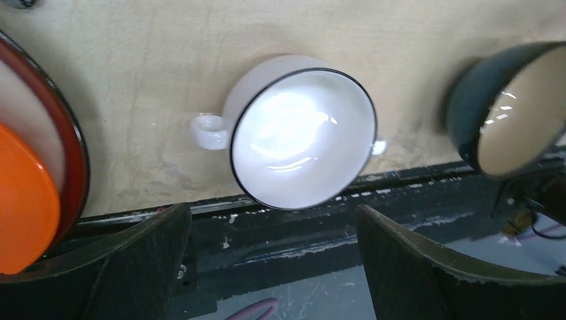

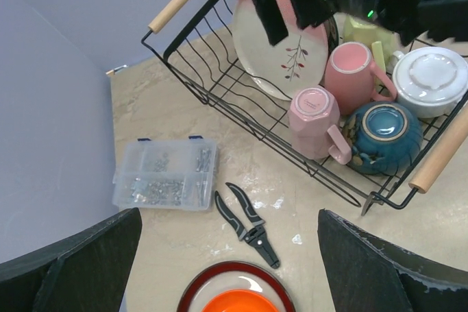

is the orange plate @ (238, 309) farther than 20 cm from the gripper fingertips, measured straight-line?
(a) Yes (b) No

(a) Yes

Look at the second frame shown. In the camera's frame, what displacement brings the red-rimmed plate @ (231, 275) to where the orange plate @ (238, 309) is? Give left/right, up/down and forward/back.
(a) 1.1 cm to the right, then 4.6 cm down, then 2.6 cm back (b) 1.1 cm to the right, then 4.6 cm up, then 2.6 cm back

(a) 1.1 cm to the right, then 4.6 cm down, then 2.6 cm back

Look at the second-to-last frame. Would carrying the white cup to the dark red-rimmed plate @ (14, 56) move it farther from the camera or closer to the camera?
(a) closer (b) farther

(a) closer

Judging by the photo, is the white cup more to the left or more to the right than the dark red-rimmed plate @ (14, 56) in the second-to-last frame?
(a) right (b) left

(a) right

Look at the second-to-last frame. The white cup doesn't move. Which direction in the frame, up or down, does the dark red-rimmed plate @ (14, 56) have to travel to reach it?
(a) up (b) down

(b) down

